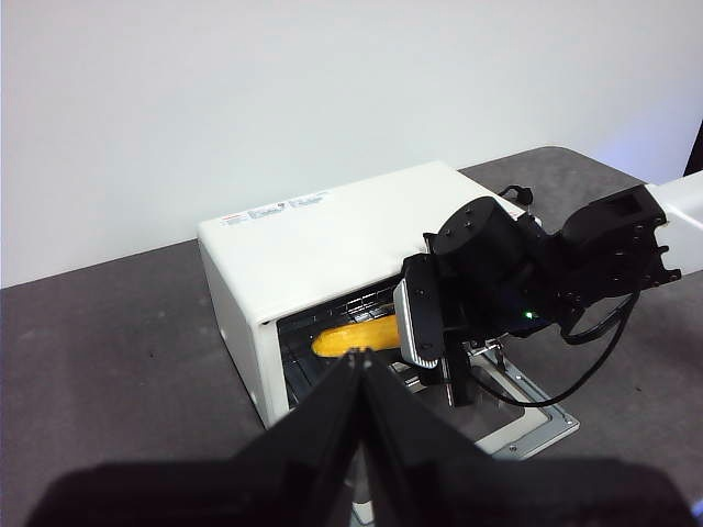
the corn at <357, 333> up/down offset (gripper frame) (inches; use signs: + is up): -6
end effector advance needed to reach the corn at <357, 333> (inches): 12
